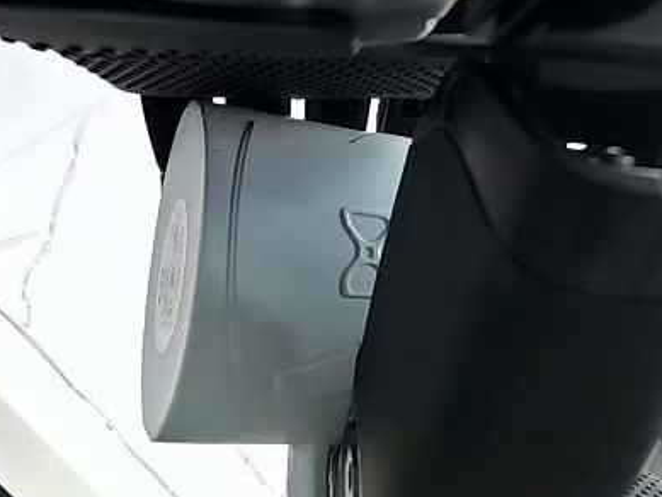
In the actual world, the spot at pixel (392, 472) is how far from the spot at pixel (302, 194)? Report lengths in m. 0.043 meters
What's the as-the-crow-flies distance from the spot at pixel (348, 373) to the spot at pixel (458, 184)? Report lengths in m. 0.042 meters
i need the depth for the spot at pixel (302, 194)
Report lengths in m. 0.087 meters
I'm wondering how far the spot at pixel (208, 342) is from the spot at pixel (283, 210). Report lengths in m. 0.024 meters
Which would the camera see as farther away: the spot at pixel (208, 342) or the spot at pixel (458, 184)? the spot at pixel (208, 342)
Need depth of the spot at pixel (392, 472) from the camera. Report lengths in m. 0.074 meters
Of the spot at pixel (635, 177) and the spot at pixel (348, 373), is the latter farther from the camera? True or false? true
